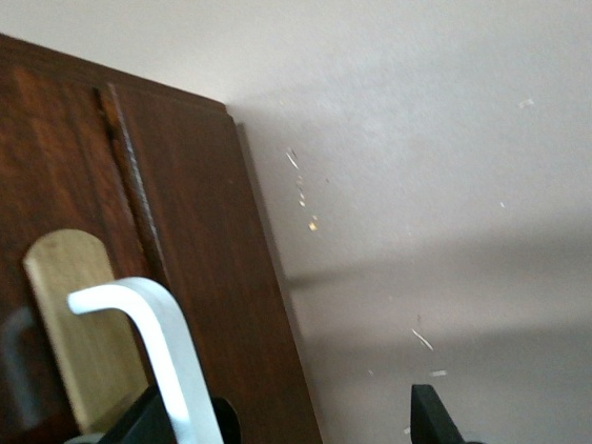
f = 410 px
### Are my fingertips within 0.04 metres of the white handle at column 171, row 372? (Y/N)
N

